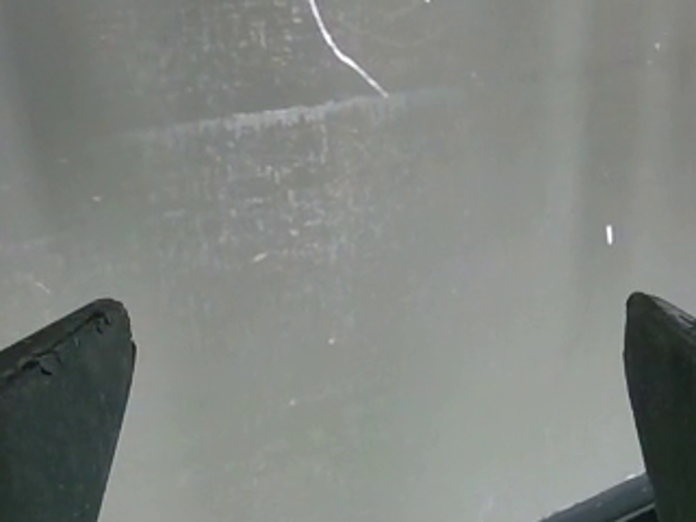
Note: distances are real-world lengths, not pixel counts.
Operator: For the log: distance between the spot at <452, 481> and the spot at <44, 211>?
Robot: about 18.1 centimeters
Operator: Tell me the distance from the viewpoint to the spot at <200, 395>.
Robot: about 25.8 centimeters
Operator: In terms of depth, which comes first from the camera: the spot at <556, 425> or the spot at <159, 512>?
Robot: the spot at <159, 512>
Operator: The spot at <44, 211> and the spot at <248, 466>: which is further from the camera?
Robot: the spot at <248, 466>
Operator: Compute the depth of the spot at <452, 481> in camera coordinates.
Robot: about 32.0 centimeters
